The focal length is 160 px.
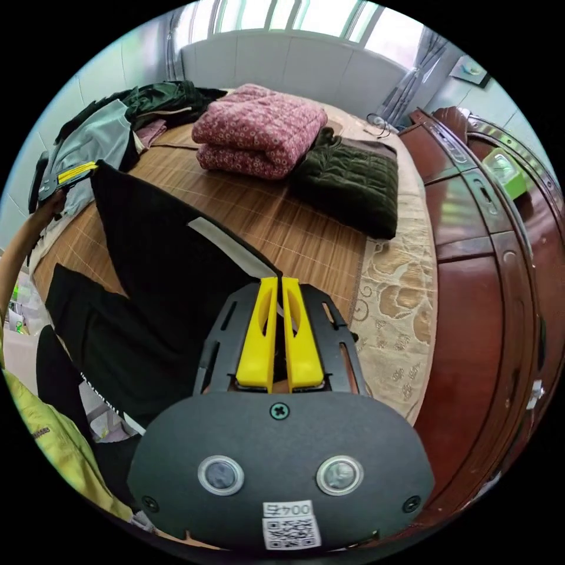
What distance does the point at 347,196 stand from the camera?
15.18 inches

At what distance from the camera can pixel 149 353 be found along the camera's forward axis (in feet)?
0.90

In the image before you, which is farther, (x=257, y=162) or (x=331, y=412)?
(x=257, y=162)

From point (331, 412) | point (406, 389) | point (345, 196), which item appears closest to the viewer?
point (331, 412)

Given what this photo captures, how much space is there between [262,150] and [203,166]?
20.6 cm

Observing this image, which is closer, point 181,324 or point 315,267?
point 181,324

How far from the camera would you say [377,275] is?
1.378ft

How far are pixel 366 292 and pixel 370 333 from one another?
0.11 meters

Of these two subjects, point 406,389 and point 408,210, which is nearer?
point 406,389

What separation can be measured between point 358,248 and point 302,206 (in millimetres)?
210

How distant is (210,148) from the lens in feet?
1.23

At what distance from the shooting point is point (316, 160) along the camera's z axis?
0.38 meters

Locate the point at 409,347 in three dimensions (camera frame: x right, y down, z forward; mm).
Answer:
(307, 146, 310)

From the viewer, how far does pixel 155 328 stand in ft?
0.93

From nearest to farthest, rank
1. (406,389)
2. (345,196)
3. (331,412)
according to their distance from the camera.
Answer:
1. (331,412)
2. (406,389)
3. (345,196)

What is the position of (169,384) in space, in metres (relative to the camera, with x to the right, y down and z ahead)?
(-0.250, 0.216, 0.276)

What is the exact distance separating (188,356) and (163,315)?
10.0 centimetres

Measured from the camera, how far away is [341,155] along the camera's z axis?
1.465 feet

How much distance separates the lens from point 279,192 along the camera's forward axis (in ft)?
1.52

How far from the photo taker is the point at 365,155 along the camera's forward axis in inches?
17.91

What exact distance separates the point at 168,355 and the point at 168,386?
78mm

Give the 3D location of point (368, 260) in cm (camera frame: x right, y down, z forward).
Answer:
(25.2, -7.7, 43.9)

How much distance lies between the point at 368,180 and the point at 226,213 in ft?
1.46
